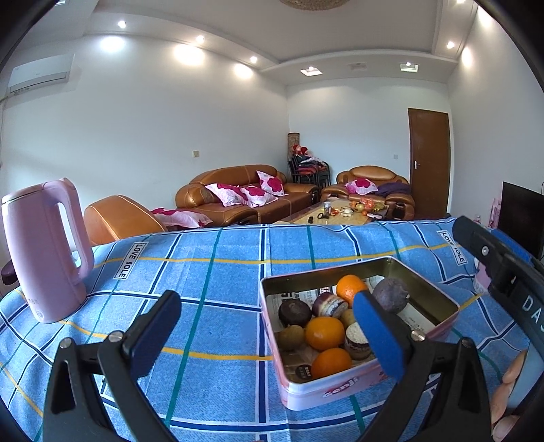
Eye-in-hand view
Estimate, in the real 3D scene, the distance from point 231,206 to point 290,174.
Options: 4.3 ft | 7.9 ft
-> 7.9 ft
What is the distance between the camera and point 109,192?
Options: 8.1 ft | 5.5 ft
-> 5.5 ft
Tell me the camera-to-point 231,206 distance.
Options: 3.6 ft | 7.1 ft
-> 7.1 ft
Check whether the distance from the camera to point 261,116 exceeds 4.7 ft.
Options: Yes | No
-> Yes
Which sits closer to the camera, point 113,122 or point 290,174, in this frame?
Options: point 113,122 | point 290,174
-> point 113,122
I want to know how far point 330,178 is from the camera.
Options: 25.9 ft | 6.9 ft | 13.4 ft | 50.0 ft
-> 13.4 ft
